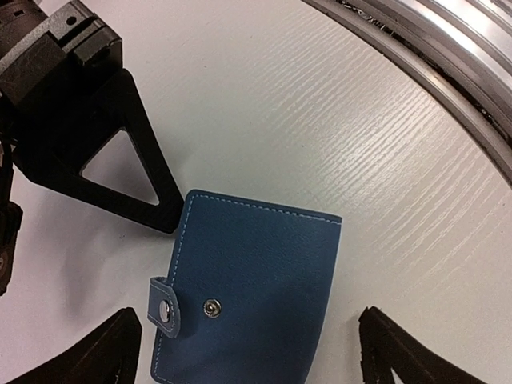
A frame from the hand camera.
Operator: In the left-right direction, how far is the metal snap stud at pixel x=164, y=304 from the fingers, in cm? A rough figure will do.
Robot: left by 4
